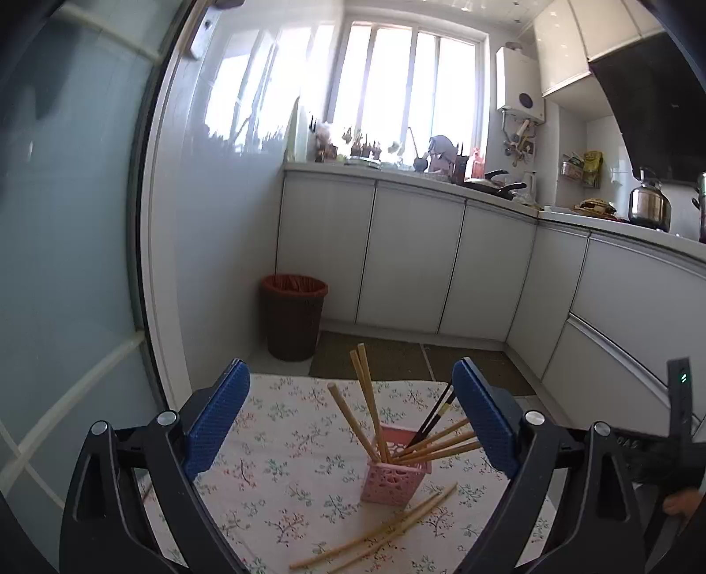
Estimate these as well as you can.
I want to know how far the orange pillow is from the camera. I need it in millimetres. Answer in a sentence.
This photo doesn't show any orange pillow.
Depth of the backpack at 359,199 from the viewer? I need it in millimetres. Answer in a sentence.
I don't see any backpack in this image.
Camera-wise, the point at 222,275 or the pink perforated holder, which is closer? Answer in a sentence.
The pink perforated holder is closer to the camera.
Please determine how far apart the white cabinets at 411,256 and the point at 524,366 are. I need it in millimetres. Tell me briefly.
Approximately 765 millimetres.
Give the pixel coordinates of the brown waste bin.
294,316
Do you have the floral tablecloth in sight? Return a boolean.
True
